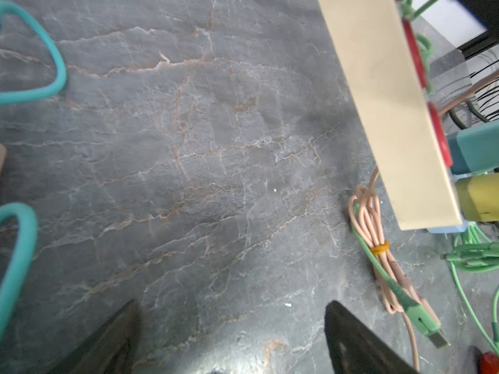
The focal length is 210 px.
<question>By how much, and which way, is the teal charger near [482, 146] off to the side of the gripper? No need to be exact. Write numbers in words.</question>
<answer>Right ten inches.</answer>
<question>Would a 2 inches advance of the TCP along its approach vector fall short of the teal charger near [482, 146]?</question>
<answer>Yes.</answer>
